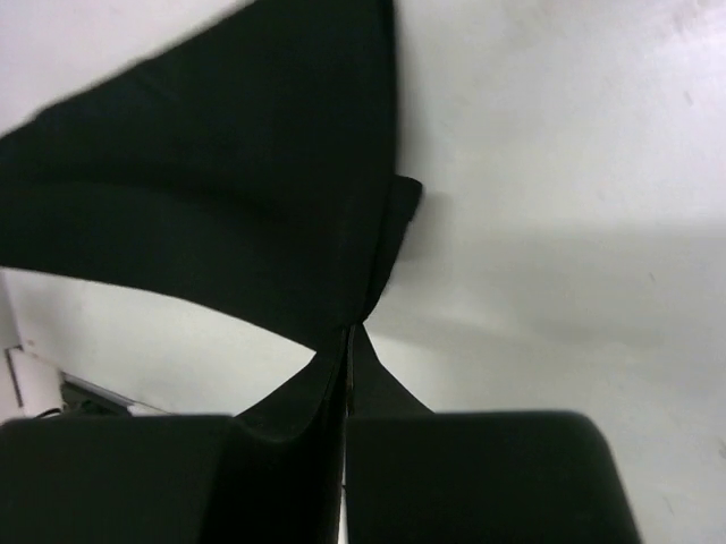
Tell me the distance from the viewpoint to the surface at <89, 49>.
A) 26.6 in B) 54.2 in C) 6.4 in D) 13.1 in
D
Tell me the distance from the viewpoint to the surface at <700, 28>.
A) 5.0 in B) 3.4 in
A
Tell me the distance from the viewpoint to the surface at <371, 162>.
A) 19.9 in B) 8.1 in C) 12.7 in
B
